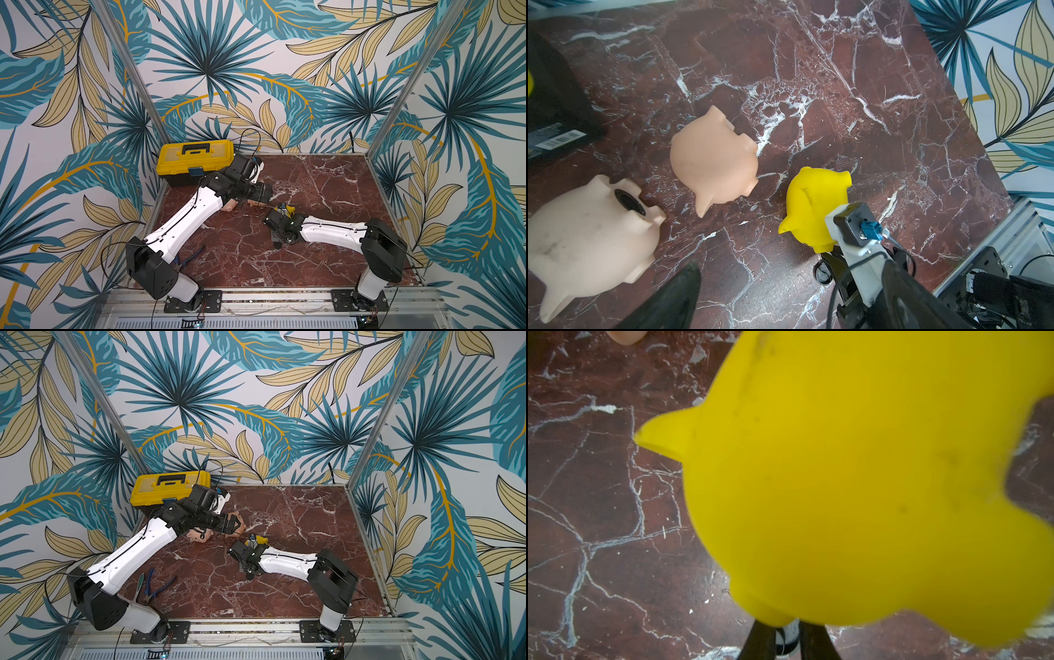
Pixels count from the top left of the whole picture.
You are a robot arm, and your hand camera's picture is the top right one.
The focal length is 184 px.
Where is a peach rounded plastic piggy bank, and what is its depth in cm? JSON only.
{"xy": [713, 165], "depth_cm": 21.9}
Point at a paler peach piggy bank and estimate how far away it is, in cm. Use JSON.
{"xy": [591, 228], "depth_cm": 18.2}
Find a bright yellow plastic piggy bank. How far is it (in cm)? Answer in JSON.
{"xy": [812, 205], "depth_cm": 25.6}
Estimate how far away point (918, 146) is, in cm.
44.1
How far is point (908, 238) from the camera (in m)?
0.389
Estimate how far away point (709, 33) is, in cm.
35.2
